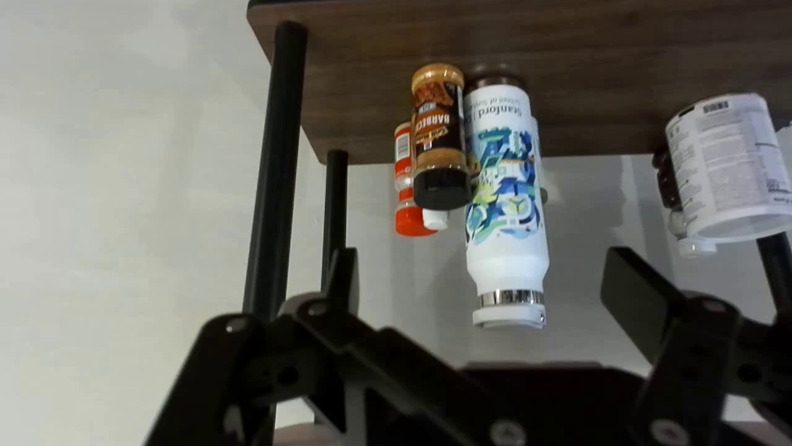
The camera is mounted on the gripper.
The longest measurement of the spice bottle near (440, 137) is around 147 mm.
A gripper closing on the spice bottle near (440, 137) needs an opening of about 48 mm.
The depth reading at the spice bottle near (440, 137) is 431 mm.
